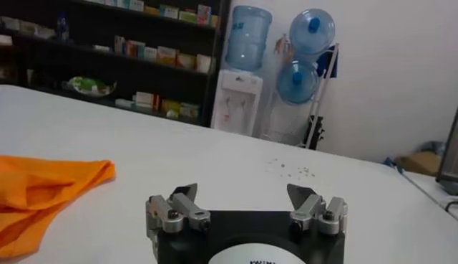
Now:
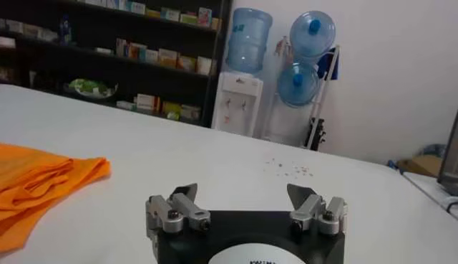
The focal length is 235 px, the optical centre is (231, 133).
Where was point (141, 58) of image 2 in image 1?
[139, 56]
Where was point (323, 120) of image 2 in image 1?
[322, 118]
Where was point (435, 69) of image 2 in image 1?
[433, 67]
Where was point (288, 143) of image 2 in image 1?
[288, 141]
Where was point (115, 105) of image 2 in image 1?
[114, 103]
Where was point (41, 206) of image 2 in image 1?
[51, 209]
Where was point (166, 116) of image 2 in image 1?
[165, 115]
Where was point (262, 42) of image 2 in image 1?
[261, 40]
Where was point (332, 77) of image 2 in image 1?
[331, 75]
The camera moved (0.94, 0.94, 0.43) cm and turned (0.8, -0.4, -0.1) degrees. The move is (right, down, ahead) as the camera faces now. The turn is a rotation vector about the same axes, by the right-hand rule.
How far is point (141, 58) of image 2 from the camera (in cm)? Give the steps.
Same point in image 1: (139, 56)
Lens distortion: small
Without the rotation = (139, 56) rotated by (-0.8, 0.4, 0.1) degrees = (141, 60)
Shift in y = 60 - 58 = 2 px, too small to triangulate
Depth ≈ 185.5 cm
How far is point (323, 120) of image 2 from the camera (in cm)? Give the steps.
Same point in image 1: (322, 118)
Lens distortion: small
Without the rotation = (322, 118) rotated by (-0.8, 0.4, 0.1) degrees = (324, 121)
Shift in x = 324 - 323 = 1 px, too small to triangulate
Depth ≈ 188.4 cm
